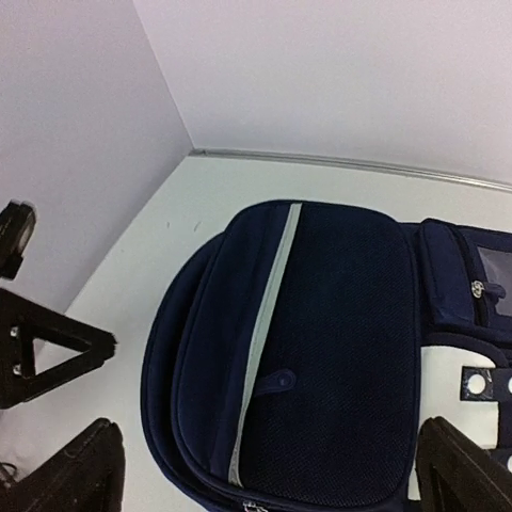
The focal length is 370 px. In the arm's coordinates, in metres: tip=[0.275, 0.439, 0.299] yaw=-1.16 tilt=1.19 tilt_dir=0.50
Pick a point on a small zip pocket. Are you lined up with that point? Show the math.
Small zip pocket: at (497, 288)
Going straight down, the gripper lands at: (330, 480)
Gap right in the picture ≈ 0.150 m
Gap up in the picture ≈ 0.132 m
Picture right, in the arm's axes = (cos(yaw), sin(yaw)) = (cos(-1.16), sin(-1.16)) = (0.399, -0.917)
Picture up, in the arm's axes = (-sin(yaw), cos(yaw)) = (0.917, 0.399)
Move = gap right · picture right + gap up · picture up = 0.150 · (0.399, -0.917) + 0.132 · (0.917, 0.399) = (0.181, -0.085) m
New position = tip + move = (0.275, 0.439) + (0.181, -0.085) = (0.456, 0.354) m
Length of the move = √(0.181² + (-0.085)²) = 0.200 m
Lined up (within 0.02 m)? 0.200 ≥ 0.02, so no
